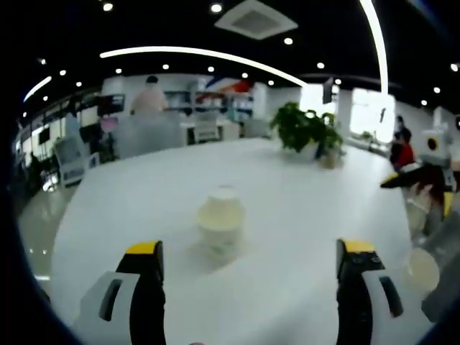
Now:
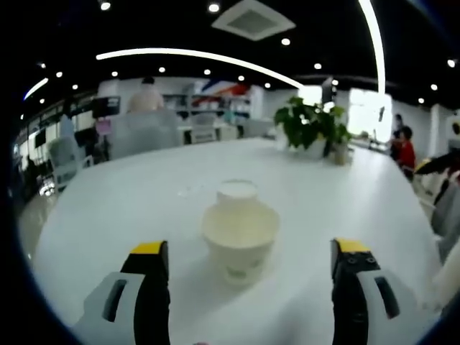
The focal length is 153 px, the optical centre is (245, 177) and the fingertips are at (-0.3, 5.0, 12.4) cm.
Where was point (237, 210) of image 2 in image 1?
[225, 211]
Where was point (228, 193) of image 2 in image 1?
[217, 196]
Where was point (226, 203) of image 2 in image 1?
[216, 205]
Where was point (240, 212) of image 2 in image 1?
[228, 213]
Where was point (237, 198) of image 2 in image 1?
[224, 199]
